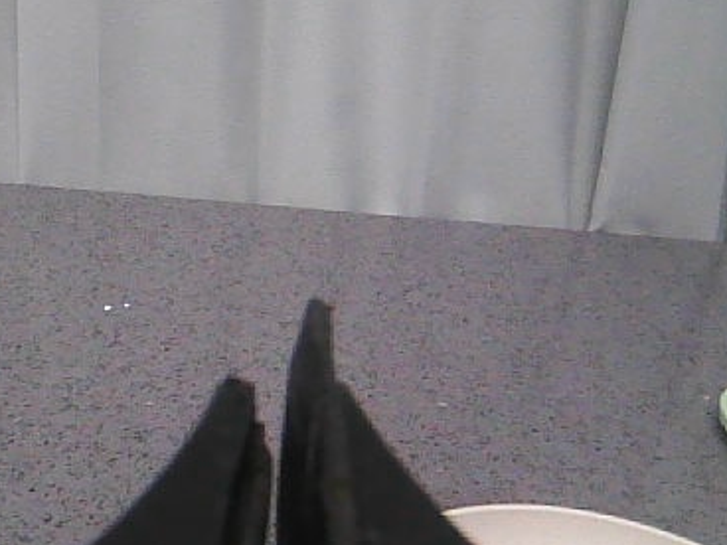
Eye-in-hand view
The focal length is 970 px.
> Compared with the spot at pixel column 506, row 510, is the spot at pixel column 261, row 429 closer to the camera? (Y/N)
Y
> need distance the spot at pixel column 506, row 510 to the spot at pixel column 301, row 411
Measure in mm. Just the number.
308
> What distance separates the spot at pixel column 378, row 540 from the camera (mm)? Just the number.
82
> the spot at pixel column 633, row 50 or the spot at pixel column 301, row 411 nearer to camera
spot at pixel column 301, row 411
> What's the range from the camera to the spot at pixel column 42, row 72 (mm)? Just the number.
703
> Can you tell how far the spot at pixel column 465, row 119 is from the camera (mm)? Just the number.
737
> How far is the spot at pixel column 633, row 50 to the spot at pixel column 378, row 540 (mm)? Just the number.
675
